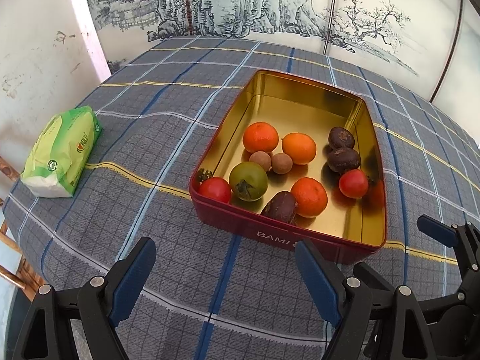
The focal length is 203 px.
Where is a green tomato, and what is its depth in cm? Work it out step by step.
Location: (247, 180)
Endpoints: (240, 162), (257, 199)
Apparent size = sqrt((257 - 240)^2 + (199 - 162)^2) = 41 px
Actual size: about 3.7 cm
Distance = focal length * actual size / apparent size = 203 * 3.7 / 41 = 18.3 cm
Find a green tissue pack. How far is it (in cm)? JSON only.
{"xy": [62, 155], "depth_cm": 19.7}
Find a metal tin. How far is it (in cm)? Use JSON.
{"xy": [290, 232], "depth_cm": 14.2}
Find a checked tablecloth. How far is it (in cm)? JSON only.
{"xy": [144, 145], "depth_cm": 24.0}
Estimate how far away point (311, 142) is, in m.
0.205
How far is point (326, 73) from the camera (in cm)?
37.6
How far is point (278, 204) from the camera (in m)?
0.158
